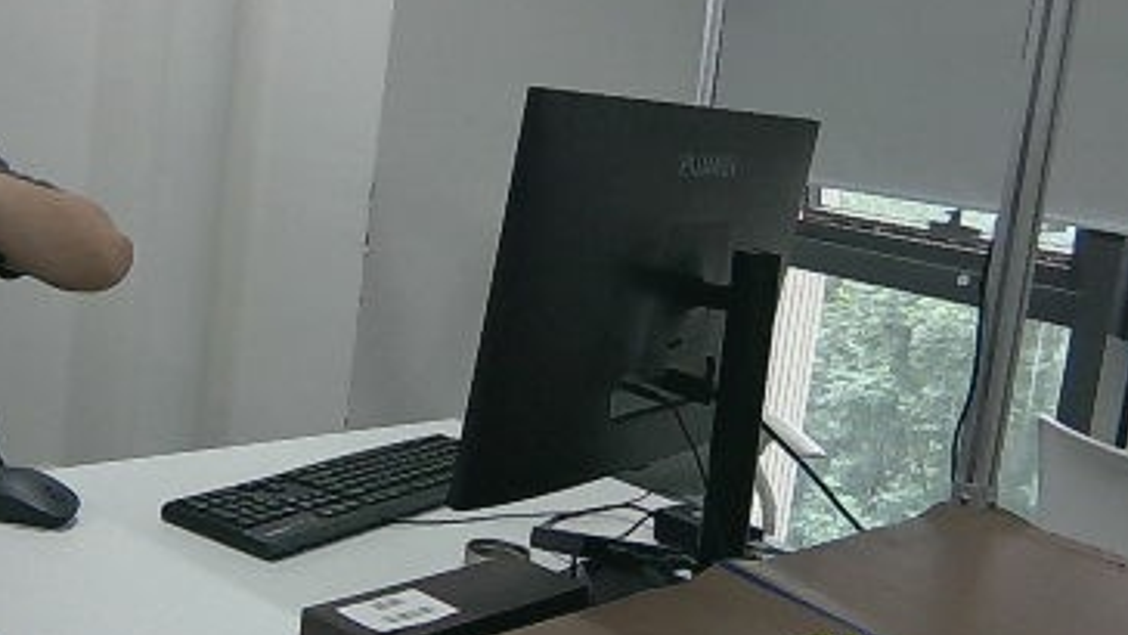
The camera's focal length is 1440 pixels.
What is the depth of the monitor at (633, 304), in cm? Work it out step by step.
Actual size ~ 31.6 cm
Edge pixels: (604, 476), (669, 104)
Size in the image = sqrt((669 - 604)**2 + (476 - 104)**2) = 378 px
Distance from the camera = focal length * actual size / size in the image = 1440 * 31.6 / 378 = 120.4 cm
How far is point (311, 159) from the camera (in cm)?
252.5
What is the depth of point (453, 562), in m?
1.322
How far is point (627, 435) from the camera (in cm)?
122.6
